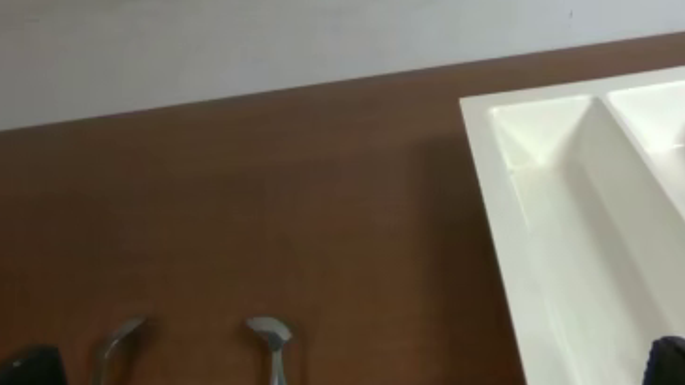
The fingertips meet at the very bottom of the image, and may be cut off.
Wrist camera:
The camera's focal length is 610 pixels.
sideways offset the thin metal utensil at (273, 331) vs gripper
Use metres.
left: 0.047 m
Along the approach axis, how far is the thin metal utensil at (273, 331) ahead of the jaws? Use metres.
0.186 m
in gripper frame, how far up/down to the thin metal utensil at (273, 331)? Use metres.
down: 0.159 m
